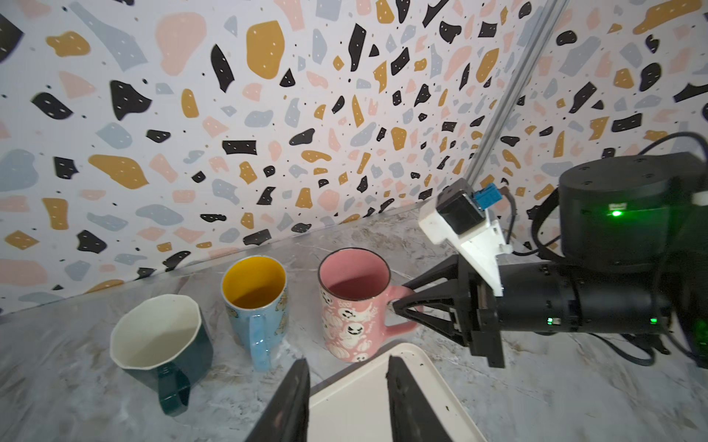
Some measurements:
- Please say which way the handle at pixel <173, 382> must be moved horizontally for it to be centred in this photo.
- right
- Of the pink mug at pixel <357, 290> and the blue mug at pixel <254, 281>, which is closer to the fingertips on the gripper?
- the pink mug
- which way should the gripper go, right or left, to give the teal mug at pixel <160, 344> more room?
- right
